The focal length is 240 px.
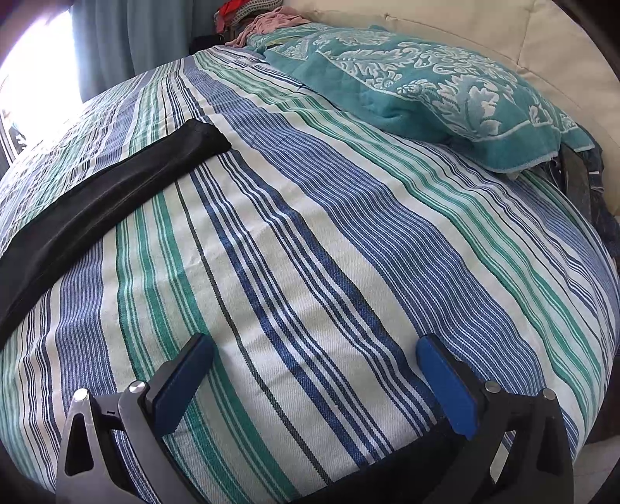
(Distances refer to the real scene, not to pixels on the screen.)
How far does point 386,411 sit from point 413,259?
80 millimetres

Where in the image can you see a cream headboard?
(465, 30)

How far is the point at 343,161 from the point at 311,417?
0.563 feet

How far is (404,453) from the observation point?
69mm

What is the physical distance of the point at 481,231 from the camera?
13.8 cm

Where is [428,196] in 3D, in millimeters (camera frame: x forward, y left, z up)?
(155, -85, 51)

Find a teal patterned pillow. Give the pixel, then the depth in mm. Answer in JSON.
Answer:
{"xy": [426, 89], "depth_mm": 163}

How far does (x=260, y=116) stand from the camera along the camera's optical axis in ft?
0.749

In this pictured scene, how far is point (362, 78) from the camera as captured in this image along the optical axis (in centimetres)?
21.9

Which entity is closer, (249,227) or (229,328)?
(229,328)

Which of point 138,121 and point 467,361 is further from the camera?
point 138,121

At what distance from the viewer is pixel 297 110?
0.761ft

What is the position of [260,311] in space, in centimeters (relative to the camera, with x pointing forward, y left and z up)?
(10.5, 2.4, -2.0)

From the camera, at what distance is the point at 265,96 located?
0.275 meters

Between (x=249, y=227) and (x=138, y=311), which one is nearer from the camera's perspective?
(x=138, y=311)

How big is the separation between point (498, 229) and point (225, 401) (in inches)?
8.09

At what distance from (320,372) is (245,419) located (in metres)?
0.037

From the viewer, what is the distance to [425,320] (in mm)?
103

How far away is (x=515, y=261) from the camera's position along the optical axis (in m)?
0.124
